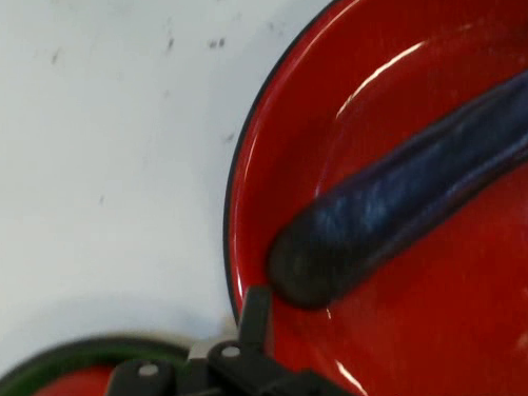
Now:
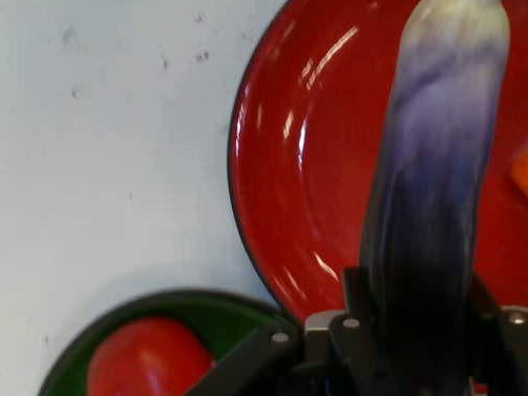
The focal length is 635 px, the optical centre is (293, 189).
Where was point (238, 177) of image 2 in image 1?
[238, 207]
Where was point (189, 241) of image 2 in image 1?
[163, 266]
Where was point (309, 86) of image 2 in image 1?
[343, 106]
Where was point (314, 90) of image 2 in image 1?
[350, 113]
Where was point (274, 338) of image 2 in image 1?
on the gripper
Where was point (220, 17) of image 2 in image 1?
out of view
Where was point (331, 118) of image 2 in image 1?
[364, 150]
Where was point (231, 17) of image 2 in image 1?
[261, 2]
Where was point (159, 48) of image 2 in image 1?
[166, 24]
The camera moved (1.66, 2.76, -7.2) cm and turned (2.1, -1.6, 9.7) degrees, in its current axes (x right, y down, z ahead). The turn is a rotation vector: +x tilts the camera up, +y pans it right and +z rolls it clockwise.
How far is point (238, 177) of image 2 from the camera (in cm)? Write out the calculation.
Match in image 1: (238, 207)
Lens distortion: small
With the camera's turn undone = (238, 207) rotated by (-2.1, 1.6, -9.7) degrees = (261, 238)
Parallax in y = 238 - 177 = 61 px
Pixels from centre = 238 - 189 = 49 px
Depth = (focal length · move down - pixels from centre · move ahead) / parallax = (635 · 2.76 - 49 · (-7.2)) / 61 = (1752.6 - (-352.8)) / 61 = 2105.4 / 61 = 34.5 cm
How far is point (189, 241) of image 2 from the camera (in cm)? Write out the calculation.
Match in image 1: (163, 266)
Lens distortion: small
With the camera's turn undone = (163, 266) rotated by (-2.1, 1.6, -9.7) degrees = (197, 309)
Parallax in y = 309 - 241 = 68 px
Pixels from centre = 309 - 189 = 120 px
Depth = (focal length · move down - pixels from centre · move ahead) / parallax = (635 · 2.76 - 120 · (-7.2)) / 68 = (1752.6 - (-864)) / 68 = 2616.6 / 68 = 38.5 cm
